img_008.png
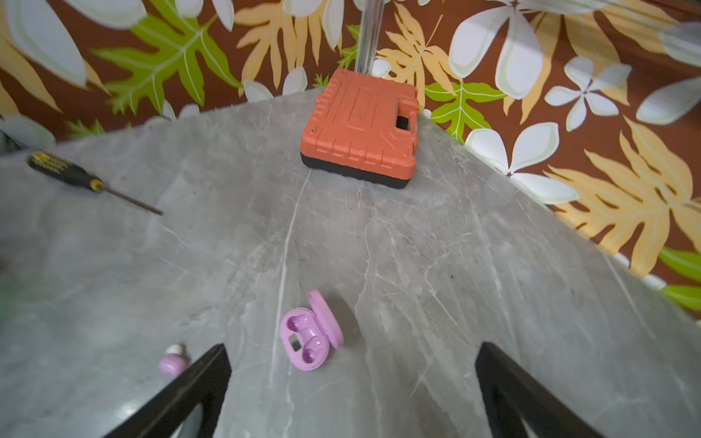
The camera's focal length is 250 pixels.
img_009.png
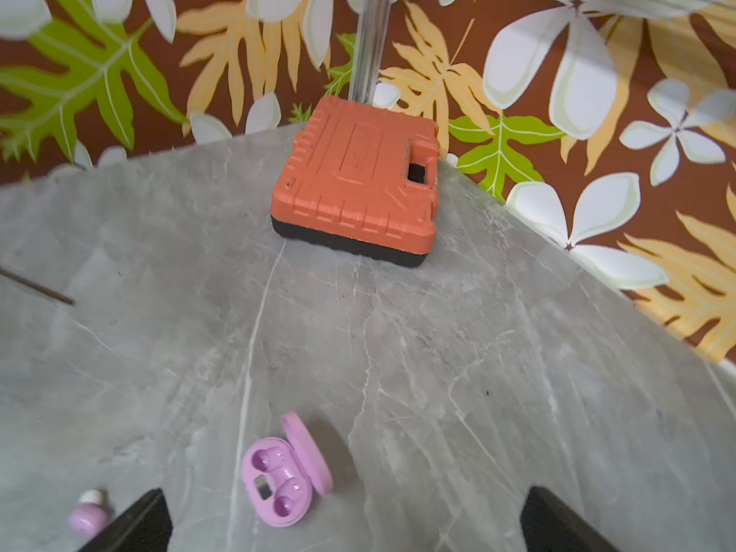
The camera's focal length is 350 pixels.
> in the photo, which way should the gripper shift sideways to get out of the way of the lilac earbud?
Right.
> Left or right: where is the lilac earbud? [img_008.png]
Left.
